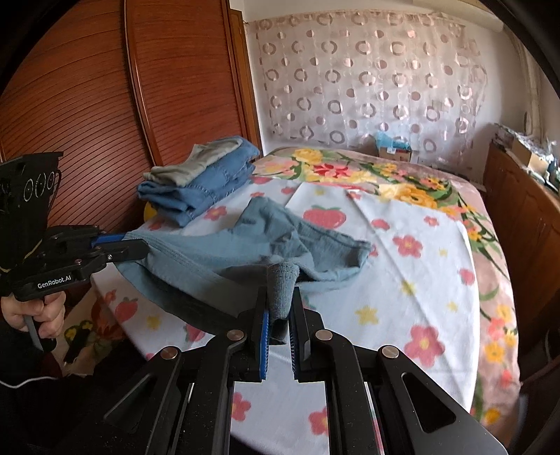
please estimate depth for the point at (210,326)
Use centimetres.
15.3 centimetres
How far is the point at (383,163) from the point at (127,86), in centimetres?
142.2 centimetres
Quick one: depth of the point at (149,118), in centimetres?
69.3 centimetres
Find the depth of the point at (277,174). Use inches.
47.1 inches
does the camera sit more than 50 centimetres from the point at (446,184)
Yes
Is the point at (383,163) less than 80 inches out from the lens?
Yes
